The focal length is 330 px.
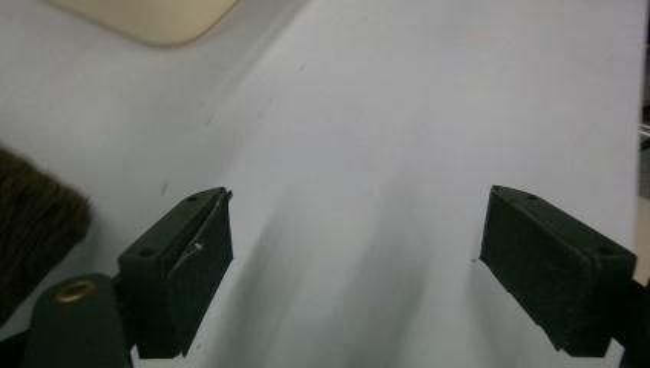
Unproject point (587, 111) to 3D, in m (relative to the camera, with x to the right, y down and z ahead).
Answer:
(0.127, -0.035, 0.159)

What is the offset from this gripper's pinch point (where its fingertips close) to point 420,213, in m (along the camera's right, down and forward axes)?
(0.027, 0.004, 0.015)

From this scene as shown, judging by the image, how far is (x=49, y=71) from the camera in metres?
0.154

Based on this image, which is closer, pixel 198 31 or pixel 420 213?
pixel 420 213

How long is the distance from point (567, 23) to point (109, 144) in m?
0.248

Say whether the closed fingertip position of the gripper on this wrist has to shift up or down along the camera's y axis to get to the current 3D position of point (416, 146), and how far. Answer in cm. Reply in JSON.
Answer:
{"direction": "up", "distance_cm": 2.4}

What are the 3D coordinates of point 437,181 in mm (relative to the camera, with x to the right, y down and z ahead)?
(46, -1, 137)

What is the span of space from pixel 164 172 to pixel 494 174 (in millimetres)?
136

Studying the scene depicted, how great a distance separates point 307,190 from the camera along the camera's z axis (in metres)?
0.132

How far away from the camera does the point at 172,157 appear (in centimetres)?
13.7

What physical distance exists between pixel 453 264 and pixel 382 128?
65 millimetres

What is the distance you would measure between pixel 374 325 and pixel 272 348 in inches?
1.35

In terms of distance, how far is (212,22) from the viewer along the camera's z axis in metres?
0.170

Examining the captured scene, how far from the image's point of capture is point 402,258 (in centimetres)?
12.1

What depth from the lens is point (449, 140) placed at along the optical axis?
147 millimetres

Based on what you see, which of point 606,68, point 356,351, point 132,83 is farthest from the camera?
point 606,68

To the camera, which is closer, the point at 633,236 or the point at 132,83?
the point at 633,236

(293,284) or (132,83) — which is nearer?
(293,284)

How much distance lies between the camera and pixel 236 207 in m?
0.128

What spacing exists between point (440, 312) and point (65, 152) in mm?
157

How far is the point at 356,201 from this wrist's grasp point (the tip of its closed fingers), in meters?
0.017

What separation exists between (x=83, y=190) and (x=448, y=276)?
14.1 cm

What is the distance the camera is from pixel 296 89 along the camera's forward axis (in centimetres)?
15.7

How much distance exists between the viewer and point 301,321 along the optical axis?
0.362 ft

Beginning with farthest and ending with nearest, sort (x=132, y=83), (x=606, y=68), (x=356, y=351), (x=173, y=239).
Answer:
(x=606, y=68) > (x=132, y=83) > (x=356, y=351) > (x=173, y=239)

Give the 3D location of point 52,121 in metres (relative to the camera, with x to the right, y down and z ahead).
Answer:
(-0.117, -0.027, 0.141)

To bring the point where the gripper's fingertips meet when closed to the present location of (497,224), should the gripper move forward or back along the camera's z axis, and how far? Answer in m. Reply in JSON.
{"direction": "back", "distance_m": 0.025}
